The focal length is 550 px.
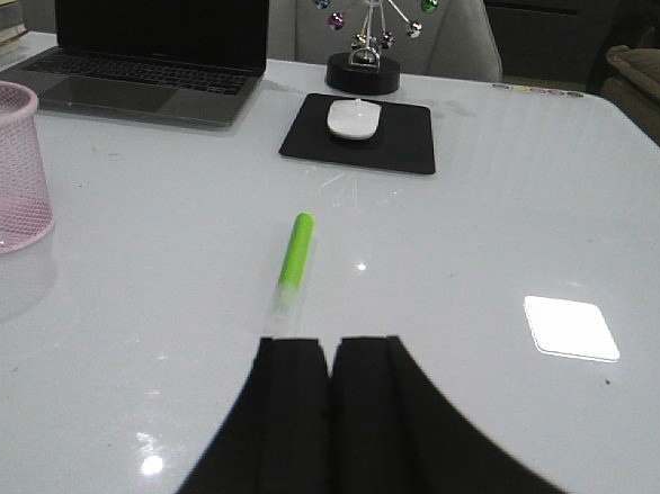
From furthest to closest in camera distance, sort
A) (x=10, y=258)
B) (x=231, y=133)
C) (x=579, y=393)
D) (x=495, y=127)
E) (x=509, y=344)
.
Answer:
1. (x=495, y=127)
2. (x=231, y=133)
3. (x=10, y=258)
4. (x=509, y=344)
5. (x=579, y=393)

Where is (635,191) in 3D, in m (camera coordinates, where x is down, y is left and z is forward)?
(-0.057, -0.312, 0.576)

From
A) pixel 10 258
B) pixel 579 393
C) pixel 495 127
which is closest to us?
pixel 579 393

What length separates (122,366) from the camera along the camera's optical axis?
0.319 meters

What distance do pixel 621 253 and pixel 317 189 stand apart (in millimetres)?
266

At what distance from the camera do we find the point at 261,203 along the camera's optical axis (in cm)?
48.8

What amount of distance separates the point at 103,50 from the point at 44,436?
0.654 meters

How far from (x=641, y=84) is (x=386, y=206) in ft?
4.031

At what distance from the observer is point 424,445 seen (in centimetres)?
8.1

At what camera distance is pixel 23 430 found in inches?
10.98

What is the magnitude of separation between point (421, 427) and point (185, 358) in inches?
10.44

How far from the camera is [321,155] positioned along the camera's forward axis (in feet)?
1.886

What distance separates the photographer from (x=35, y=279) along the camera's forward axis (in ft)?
1.225

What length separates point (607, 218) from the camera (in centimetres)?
52.1

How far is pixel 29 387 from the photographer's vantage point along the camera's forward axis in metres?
0.301

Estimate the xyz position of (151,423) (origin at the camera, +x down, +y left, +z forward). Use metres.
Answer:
(0.091, 0.092, 0.289)

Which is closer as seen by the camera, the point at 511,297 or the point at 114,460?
the point at 114,460

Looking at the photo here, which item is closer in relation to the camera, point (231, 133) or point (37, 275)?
point (37, 275)

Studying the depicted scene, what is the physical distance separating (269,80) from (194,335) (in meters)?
0.521

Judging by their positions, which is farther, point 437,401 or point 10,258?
point 10,258

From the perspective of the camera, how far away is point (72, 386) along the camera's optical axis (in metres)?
0.304

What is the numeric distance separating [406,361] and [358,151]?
0.505 metres

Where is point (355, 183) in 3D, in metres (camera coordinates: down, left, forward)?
(-0.061, -0.025, 0.536)
